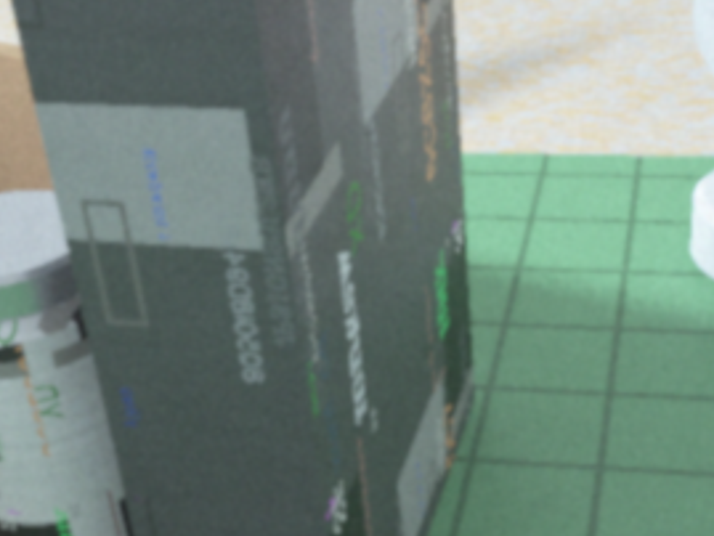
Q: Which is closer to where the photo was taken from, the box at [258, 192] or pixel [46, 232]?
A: The box at [258, 192] is the nearer one.
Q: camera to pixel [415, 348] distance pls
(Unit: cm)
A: About 49 centimetres from the camera.
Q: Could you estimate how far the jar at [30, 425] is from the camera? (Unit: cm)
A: Roughly 43 centimetres from the viewpoint.
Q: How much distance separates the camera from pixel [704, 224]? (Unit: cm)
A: About 66 centimetres.
